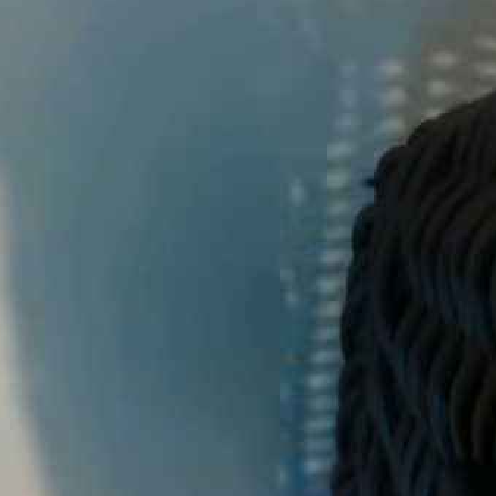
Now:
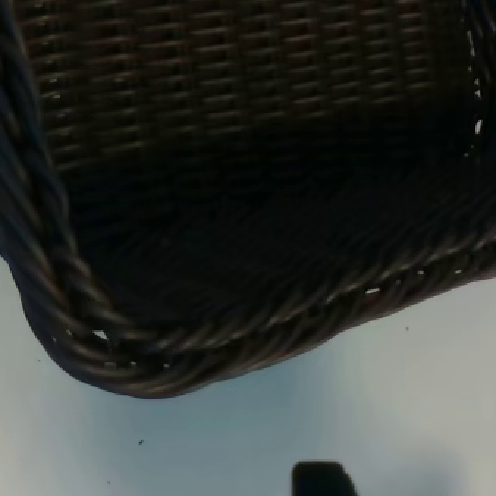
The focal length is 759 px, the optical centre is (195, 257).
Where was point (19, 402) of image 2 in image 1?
out of view
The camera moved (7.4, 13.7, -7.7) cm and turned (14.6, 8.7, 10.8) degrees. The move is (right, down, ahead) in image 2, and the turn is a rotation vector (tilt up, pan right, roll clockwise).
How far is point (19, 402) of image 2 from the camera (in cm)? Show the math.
Same point in image 1: out of view, so can't triangulate
Depth ≈ 16.3 cm
